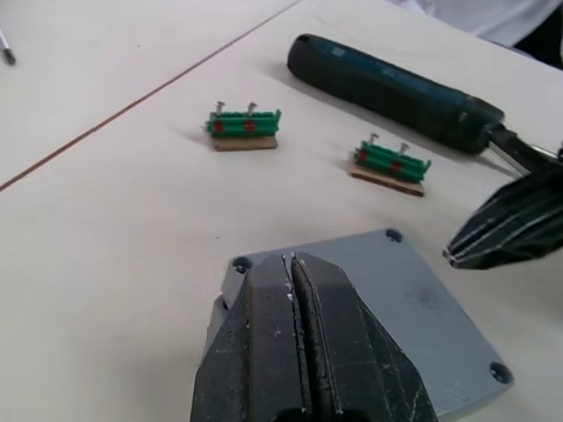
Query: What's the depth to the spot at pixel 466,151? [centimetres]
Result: 35.9 cm
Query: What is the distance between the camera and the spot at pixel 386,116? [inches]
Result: 14.6 in
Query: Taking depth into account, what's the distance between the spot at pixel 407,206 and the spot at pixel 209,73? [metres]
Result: 0.176 m
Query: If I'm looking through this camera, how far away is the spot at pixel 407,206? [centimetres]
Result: 29.6 cm
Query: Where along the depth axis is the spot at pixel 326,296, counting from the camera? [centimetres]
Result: 7.4 cm
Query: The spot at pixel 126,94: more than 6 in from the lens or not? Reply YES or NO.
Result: YES
